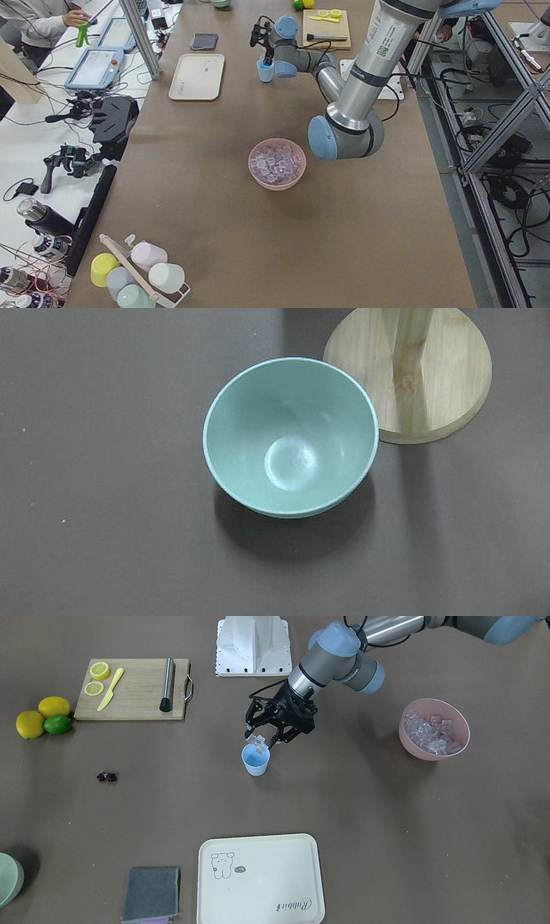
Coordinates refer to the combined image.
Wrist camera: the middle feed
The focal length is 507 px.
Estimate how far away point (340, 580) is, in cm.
40.8
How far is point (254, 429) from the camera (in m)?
0.425
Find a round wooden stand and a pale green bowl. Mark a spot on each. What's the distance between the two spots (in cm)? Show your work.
Round wooden stand: pixel (444, 359), depth ≈ 44.9 cm
Pale green bowl: pixel (240, 410), depth ≈ 41.3 cm
Gap across the image ≈ 18.4 cm
Depth gap = 44.9 - 41.3 = 3.6 cm
Distance = √(gap across the image² + depth gap²) = √(18.4² + 3.6²) = 18.7 cm
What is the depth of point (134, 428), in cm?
45.8
